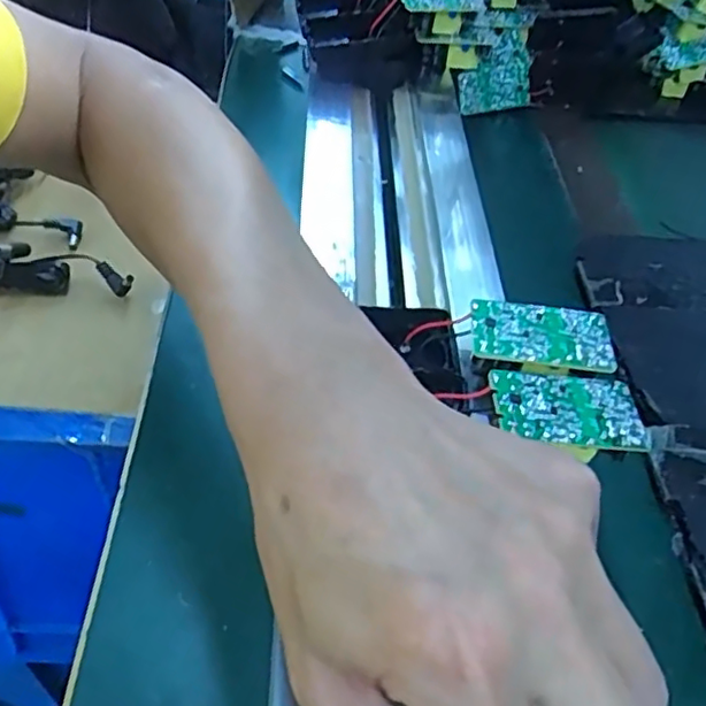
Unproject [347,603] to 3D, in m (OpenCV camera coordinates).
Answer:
(-0.001, 0.060, 0.164)

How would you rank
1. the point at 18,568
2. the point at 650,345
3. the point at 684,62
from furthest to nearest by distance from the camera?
the point at 684,62 → the point at 18,568 → the point at 650,345

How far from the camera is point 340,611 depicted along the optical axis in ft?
0.542

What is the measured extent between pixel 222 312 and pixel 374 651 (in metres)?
0.114

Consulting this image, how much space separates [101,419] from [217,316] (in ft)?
0.669

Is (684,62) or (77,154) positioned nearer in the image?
(77,154)

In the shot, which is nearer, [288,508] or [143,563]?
[288,508]

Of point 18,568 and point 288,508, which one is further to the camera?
point 18,568

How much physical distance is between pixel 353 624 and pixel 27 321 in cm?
36.8

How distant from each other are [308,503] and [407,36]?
1.464 ft

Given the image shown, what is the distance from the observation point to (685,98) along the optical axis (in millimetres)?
669

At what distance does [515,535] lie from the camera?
16.8 cm

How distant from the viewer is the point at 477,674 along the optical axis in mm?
142

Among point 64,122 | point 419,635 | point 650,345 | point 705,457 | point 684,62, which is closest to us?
point 419,635

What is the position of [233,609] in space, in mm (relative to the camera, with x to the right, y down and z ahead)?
(-53, 115, 309)

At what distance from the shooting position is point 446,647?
0.145 meters

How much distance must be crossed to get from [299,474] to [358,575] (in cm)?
3.3

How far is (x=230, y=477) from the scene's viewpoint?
0.373 meters

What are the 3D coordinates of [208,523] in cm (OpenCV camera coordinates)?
(-7.4, 8.7, 35.1)

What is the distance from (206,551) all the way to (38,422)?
13.3 cm

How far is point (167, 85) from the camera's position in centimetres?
31.1

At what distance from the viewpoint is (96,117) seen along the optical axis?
295mm

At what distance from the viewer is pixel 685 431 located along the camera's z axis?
0.380 meters
